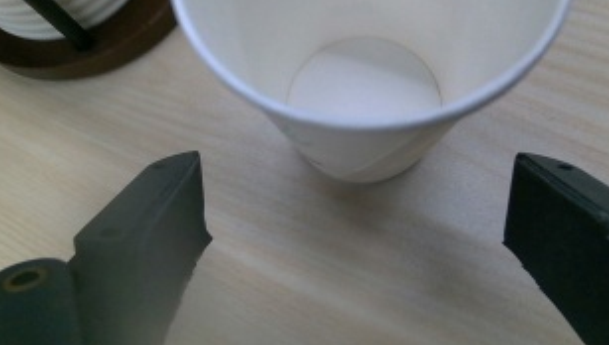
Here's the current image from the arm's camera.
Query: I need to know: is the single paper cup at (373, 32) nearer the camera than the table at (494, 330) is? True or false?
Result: false
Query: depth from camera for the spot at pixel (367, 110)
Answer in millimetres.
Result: 151 mm
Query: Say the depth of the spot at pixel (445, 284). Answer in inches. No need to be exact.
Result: 5 in
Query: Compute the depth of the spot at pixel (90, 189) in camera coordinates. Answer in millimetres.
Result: 158 mm
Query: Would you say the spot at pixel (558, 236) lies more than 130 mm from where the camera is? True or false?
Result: false
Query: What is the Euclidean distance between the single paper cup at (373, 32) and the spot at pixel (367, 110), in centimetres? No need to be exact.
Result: 3 cm
